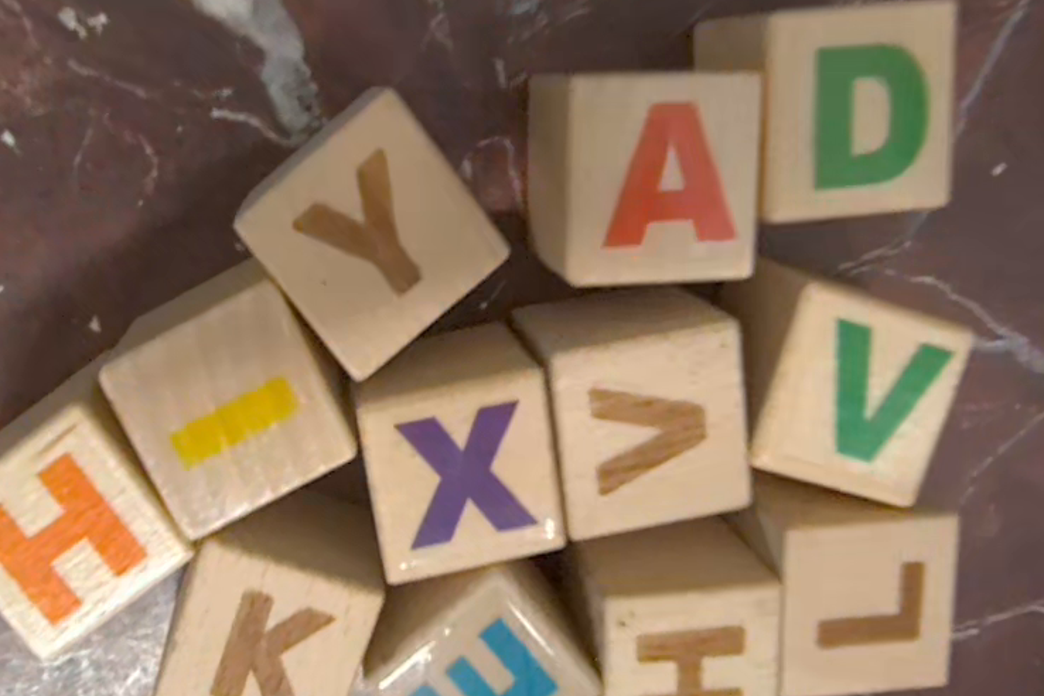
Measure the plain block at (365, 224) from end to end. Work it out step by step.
Real size ≈ 3.1 cm
Endpoints: (301, 147), (439, 314)
Apparent size = √((439 - 301)² + (314 - 147)²) = 217 px
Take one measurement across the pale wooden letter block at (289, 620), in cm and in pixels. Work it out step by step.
Real size ≈ 3.0 cm
Endpoints: (181, 589), (366, 642)
Apparent size = √((366 - 181)² + (642 - 589)²) = 192 px
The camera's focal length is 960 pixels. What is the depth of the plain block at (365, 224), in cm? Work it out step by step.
Distance = focal length · real size / apparent size = 960 · 3.1 / 217 = 13.7 cm
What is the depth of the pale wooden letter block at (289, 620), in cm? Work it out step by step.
Distance = focal length · real size / apparent size = 960 · 3.0 / 192 = 15.0 cm
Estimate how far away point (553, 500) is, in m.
0.15
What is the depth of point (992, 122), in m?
0.18
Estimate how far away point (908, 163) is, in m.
0.15
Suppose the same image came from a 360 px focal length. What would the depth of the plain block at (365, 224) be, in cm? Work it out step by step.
Distance = focal length · real size / apparent size = 360 · 3.1 / 217 = 5.1 cm
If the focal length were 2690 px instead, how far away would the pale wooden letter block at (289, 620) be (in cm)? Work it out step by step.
Distance = focal length · real size / apparent size = 2690 · 3.0 / 192 = 42.0 cm
